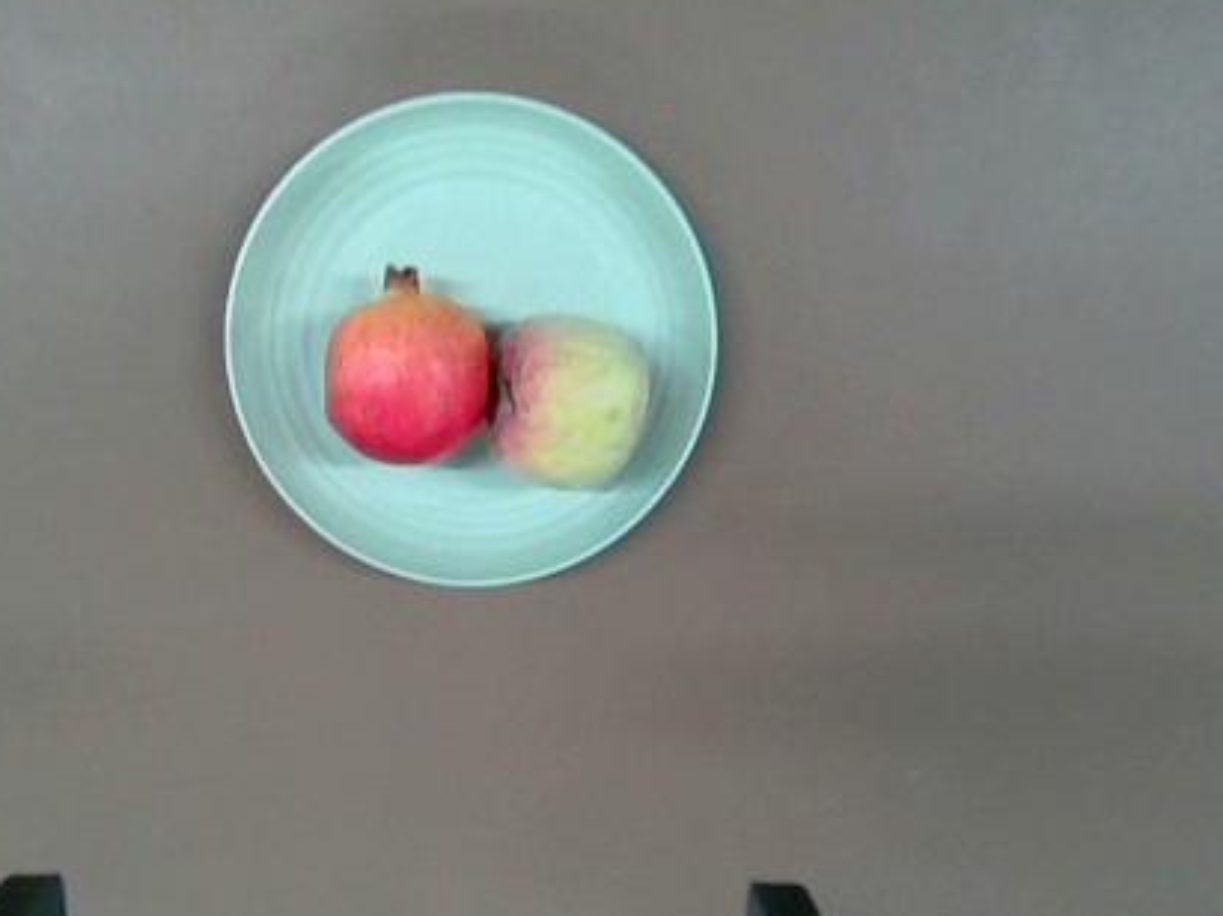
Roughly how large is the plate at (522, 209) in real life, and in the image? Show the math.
Physical size ≈ 22.7 cm
Edges: (470, 93), (470, 584)
Size in the image = 584 − 93 = 491 px
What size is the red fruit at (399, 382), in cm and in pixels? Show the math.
Physical size ≈ 7.5 cm
Edges: (347, 438), (465, 313)
Size in the image = √((465 − 347)² + (438 − 313)²) = 172 px
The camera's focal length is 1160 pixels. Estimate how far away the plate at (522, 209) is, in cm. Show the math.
Depth = focal length × physical size ÷ size in the image = 1160 × 22.7 ÷ 491 = 53.6 cm
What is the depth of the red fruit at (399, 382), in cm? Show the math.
Depth = focal length × physical size ÷ size in the image = 1160 × 7.5 ÷ 172 = 50.6 cm
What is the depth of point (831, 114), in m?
0.527
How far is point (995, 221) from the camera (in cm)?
53.4
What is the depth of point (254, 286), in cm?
53.0
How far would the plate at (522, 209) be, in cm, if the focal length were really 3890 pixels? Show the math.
Depth = focal length × physical size ÷ size in the image = 3890 × 22.7 ÷ 491 = 179.8 cm
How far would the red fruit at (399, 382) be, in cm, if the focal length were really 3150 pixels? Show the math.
Depth = focal length × physical size ÷ size in the image = 3150 × 7.5 ÷ 172 = 137.4 cm
